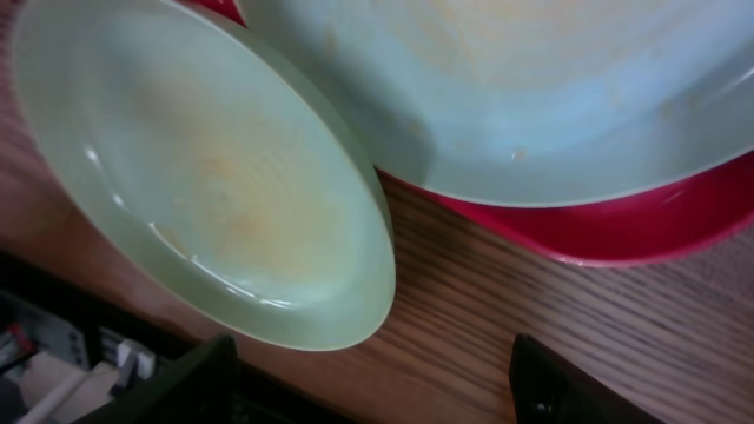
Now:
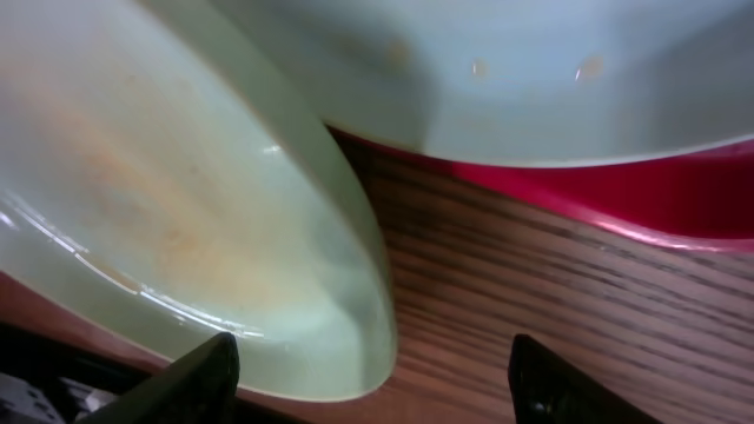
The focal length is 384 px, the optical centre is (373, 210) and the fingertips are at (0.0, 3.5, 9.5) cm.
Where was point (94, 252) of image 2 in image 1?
[165, 224]
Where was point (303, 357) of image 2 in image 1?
[314, 319]
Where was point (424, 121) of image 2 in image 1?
[426, 169]
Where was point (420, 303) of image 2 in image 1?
[404, 289]
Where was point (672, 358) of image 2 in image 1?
[570, 346]
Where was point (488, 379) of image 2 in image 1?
[446, 356]
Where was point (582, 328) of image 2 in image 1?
[515, 319]
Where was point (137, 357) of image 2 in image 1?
[163, 316]
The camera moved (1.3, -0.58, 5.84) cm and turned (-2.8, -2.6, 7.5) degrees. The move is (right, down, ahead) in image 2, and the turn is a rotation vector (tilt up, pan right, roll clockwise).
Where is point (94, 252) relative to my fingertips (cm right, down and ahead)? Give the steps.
Match in image 1: (165, 224)
Lens distortion: small
With the camera's turn undone = (165, 224) rotated by (2.8, 2.6, -7.5) degrees = (190, 230)
Disparity in x = 190 − 94 = 96 px
Pixels from centre = 190 − 373 = -183 px
Depth = (focal length × move right − pixels from centre × move ahead) ÷ disparity = (384 × 1.3 − (-183) × 5.84) ÷ 96 = (499.2 − (-1068.72)) ÷ 96 = 1567.92 ÷ 96 = 16.3 cm
Right of the camera ≈ -12.0 cm
Down from the camera ≈ 1.8 cm
From the fingertips = (right, down, depth) − fingertips = (-12.0, 1.8, 16.3) − (0.0, 3.5, 9.5) = (-12.0, -1.7, 6.8) cm
If I closed now, would that point be between the fingertips? no
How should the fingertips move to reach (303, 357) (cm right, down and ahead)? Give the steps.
Match in image 1: (314, 319)
Lens distortion: small
With the camera's turn undone = (314, 319) rotated by (2.8, 2.6, -7.5) degrees = (346, 304)
Disparity in y = 304 − 357 = -53 px
Pixels from centre = 304 − 210 = 94 px
Depth = (focal length × move down − pixels from centre × move ahead) ÷ disparity = (384 × (-0.58) − 94 × 5.84) ÷ (-53) = (-222.72 − 548.96) ÷ (-53) = -771.68 ÷ (-53) = 14.6 cm
Right of the camera = (x − centre x) × depth ÷ focal length = (303 − 373) × 14.6 ÷ 384 = -2.7 cm
Down from the camera = (y − centre y) × depth ÷ focal length = (357 − 210) × 14.6 ÷ 384 = 5.6 cm
From the fingertips = (right, down, depth) − fingertips = (-2.7, 5.6, 14.6) − (0.0, 3.5, 9.5) = (-2.7, 2.1, 5.1) cm
If I closed now, would that point be between the fingertips? no
